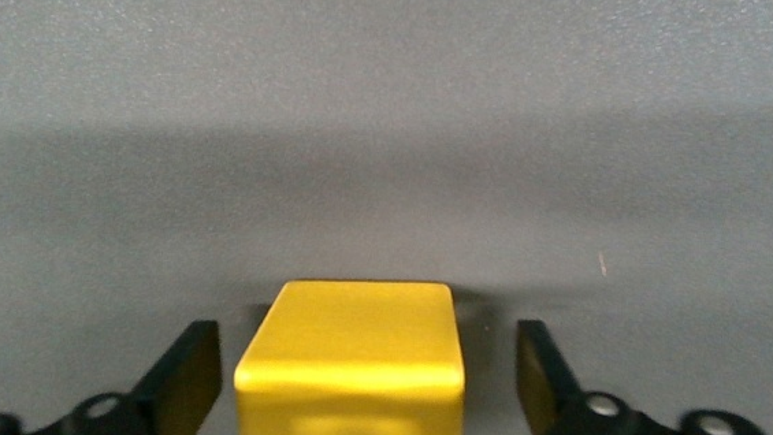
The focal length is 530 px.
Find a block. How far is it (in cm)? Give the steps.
Pixel: (350, 374)
Endpoints: (234, 380), (463, 380)
Size in the image = 463 - 234 = 229 px
Actual size ≈ 4.9 cm
Depth = focal length · actual size / size in the image = 530 · 4.9 / 229 = 11.3 cm
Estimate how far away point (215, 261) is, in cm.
15.6
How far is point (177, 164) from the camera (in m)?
0.151
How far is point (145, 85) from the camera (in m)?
0.148
